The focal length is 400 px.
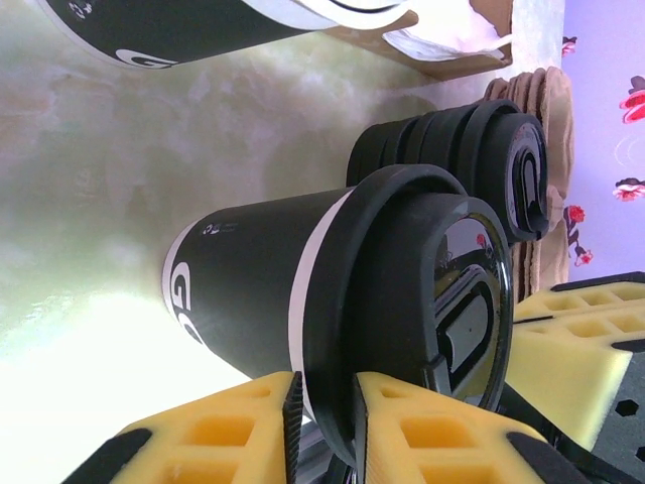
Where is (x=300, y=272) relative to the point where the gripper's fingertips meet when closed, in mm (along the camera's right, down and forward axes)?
(-7, -22, 5)

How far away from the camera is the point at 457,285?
4.24 inches

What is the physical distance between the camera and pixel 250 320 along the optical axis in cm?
11.5

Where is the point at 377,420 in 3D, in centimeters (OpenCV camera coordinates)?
(0.9, 3.0, 6.6)

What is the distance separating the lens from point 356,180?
0.25 meters

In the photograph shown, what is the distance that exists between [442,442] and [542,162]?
8.50 inches

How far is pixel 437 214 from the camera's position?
9.7 cm

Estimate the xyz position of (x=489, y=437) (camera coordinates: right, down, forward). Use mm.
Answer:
(26, 30, 61)

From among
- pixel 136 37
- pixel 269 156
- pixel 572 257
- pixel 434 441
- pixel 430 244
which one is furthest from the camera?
pixel 572 257

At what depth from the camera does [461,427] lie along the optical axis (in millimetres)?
66

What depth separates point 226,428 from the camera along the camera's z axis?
0.07 metres

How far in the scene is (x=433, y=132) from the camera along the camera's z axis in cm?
22.0

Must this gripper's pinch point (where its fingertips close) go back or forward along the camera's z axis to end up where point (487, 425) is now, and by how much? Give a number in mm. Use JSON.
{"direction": "back", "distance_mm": 31}

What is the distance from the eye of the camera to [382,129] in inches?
10.09

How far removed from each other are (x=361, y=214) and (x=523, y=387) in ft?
0.30

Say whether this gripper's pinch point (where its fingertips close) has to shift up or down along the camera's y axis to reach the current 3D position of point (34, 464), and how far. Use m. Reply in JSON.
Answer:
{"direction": "down", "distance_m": 0.050}

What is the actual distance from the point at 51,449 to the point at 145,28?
149 millimetres

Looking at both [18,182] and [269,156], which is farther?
[269,156]

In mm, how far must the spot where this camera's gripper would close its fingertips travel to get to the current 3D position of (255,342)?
28

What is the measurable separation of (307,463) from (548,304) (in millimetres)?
181

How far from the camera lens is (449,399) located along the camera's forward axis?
0.07 meters

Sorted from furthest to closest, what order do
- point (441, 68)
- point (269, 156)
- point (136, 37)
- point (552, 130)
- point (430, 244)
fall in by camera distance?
point (552, 130) → point (441, 68) → point (269, 156) → point (136, 37) → point (430, 244)

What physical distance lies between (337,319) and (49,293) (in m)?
0.11

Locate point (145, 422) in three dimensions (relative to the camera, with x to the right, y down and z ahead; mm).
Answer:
(-29, 30, 65)

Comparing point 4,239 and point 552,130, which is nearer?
point 4,239
